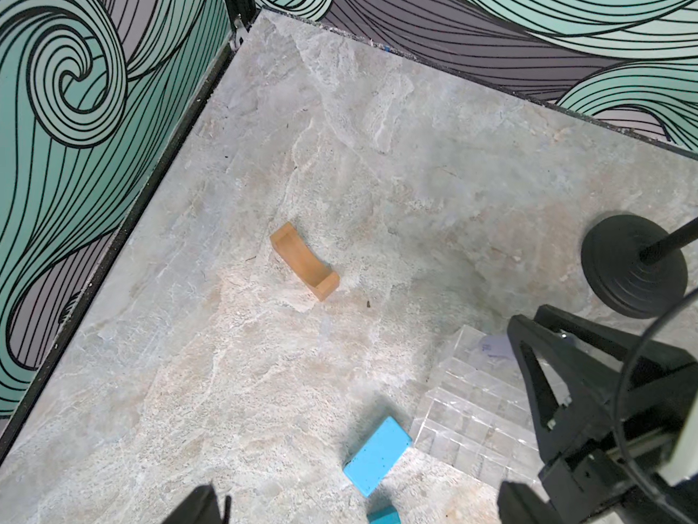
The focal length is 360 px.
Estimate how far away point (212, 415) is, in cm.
32.5
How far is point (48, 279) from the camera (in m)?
0.342
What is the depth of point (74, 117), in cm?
32.1
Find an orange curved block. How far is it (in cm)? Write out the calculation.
Position in the image: (304, 261)
Edges: (278, 230), (332, 292)
Size in the image = √((332 − 278)² + (292 − 230)²) = 82 px
Physical size ≈ 7.9 cm
Distance = focal length × physical size / size in the image = 360 × 7.9 / 82 = 34.7 cm
